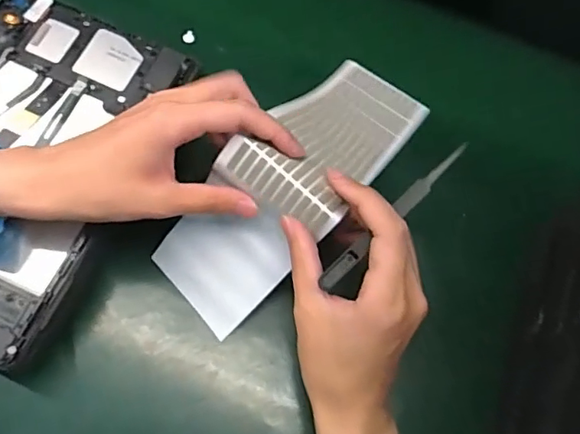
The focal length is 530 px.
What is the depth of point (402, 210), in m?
0.292
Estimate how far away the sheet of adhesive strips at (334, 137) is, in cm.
39.5
